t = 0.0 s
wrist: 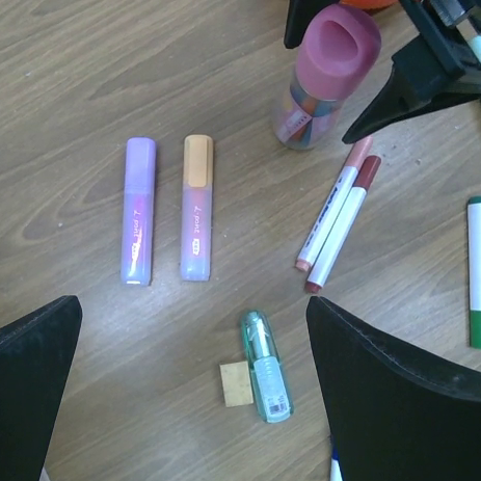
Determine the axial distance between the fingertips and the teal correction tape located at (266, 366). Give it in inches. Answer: 2.1 inches
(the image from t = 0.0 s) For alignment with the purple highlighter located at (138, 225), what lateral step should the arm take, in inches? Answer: left by 1.9 inches
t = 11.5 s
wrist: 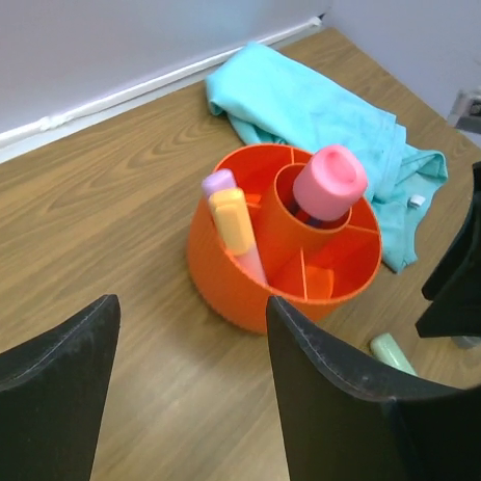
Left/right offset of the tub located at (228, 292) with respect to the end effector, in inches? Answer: right by 0.8 inches
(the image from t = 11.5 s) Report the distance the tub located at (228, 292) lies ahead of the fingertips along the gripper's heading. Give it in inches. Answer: 3.7 inches
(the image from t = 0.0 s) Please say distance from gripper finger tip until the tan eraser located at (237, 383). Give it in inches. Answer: 7.2 inches
